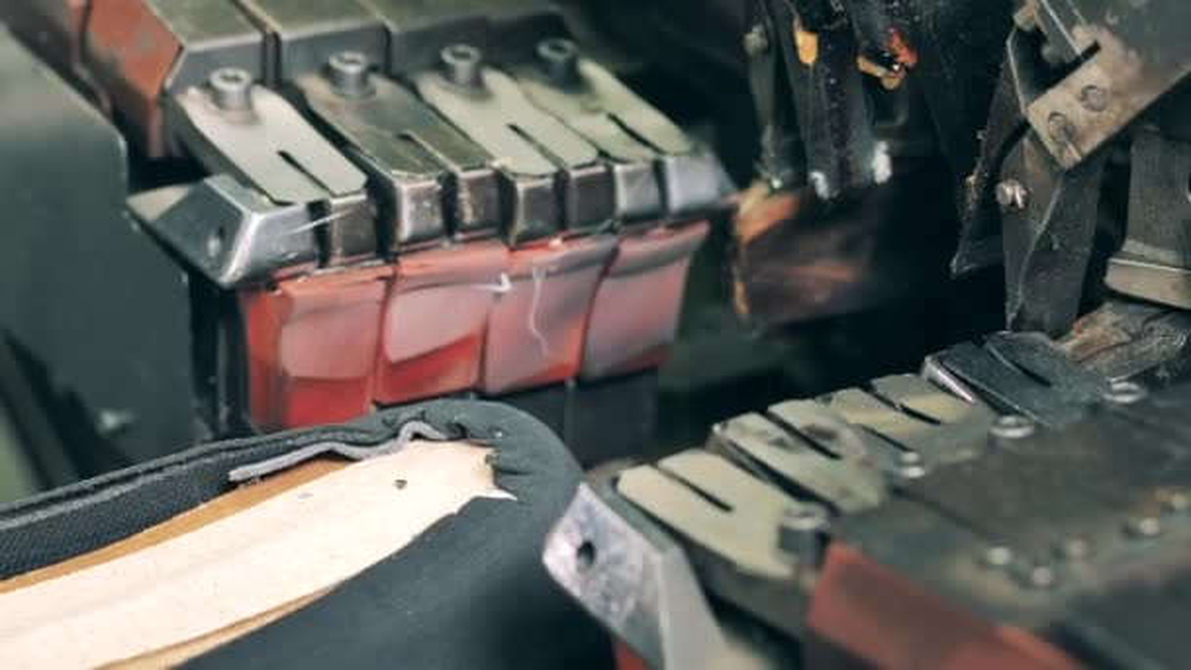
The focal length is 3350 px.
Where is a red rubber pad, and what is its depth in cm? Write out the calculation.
Position in the image: (314, 347)
Opposite edges: (269, 430), (355, 269)
Apparent size = sqrt((355 - 269)**2 + (430 - 269)**2) = 183 px
Actual size ~ 3.4 cm
Distance = focal length * actual size / apparent size = 3350 * 3.4 / 183 = 62.2 cm
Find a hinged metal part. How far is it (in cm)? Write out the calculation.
Position in the image: (625, 134)
Opposite edges: (537, 57), (712, 208)
Apparent size = sqrt((712 - 537)**2 + (208 - 57)**2) = 231 px
Actual size ~ 4.4 cm
Distance = focal length * actual size / apparent size = 3350 * 4.4 / 231 = 63.8 cm
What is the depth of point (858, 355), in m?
0.708
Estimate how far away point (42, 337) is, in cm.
66.7
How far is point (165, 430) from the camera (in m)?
0.657
